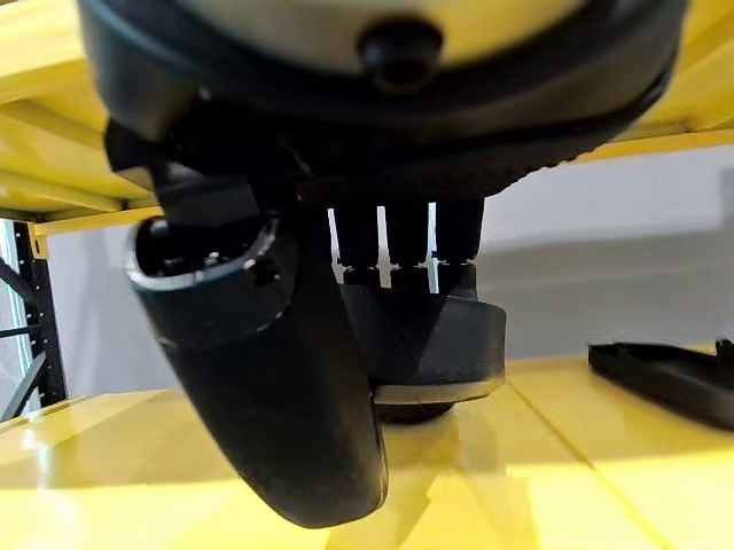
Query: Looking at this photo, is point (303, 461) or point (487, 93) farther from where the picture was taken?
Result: point (303, 461)
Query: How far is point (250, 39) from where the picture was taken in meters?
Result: approximately 0.044 metres
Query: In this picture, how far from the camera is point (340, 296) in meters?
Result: approximately 0.067 metres
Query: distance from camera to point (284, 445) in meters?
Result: approximately 0.066 metres
